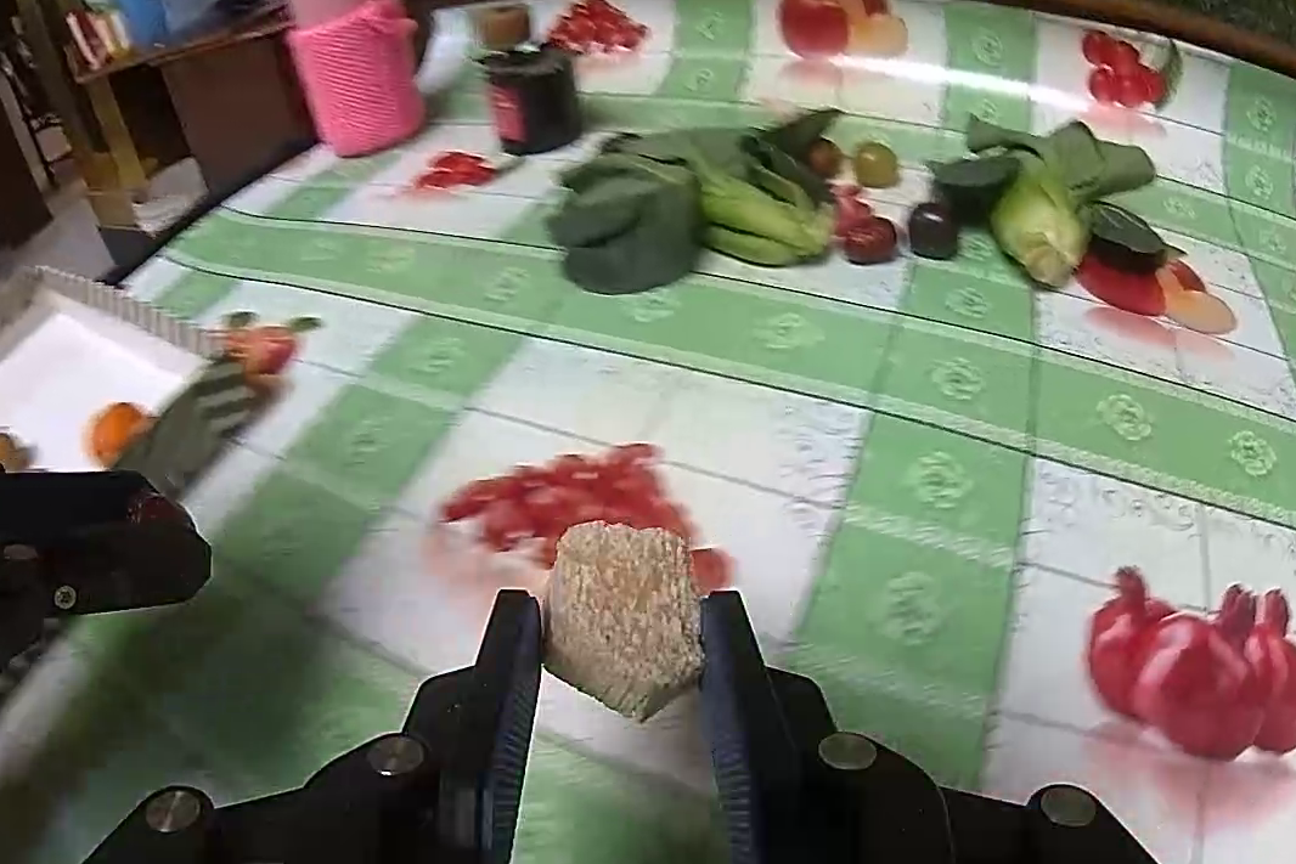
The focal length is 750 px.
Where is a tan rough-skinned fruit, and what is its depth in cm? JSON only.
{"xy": [623, 617], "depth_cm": 11.5}
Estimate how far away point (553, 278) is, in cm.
32.7
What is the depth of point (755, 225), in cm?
30.4
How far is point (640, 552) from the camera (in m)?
0.122
